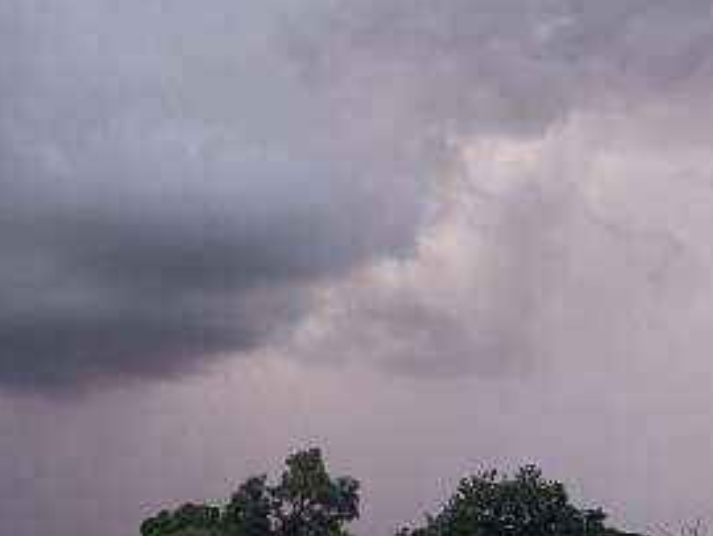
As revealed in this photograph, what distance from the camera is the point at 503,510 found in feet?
260

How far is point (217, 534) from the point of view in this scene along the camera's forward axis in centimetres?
6854

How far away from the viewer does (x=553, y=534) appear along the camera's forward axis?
78.4 meters

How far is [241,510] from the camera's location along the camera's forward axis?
6421 cm

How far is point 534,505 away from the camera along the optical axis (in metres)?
79.1
